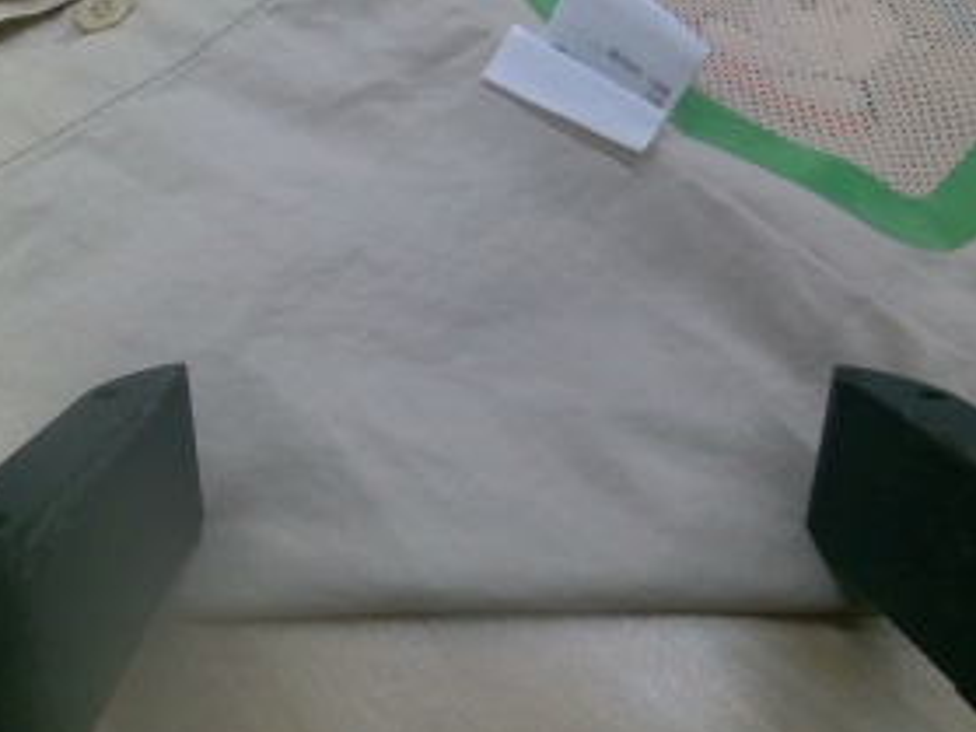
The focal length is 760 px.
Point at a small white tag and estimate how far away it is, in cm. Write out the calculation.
Pixel: (613, 61)
Edges: (552, 24), (672, 102)
Apparent span = sqrt((672 - 552)**2 + (102 - 24)**2) = 143 px
True span ~ 2.4 cm
Distance from the camera = focal length * true span / apparent span = 760 * 2.4 / 143 = 12.8 cm
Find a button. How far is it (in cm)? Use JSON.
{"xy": [106, 5], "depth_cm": 14.5}
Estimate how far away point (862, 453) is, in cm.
8.0
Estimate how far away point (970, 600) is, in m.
0.067
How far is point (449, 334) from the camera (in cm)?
11.1
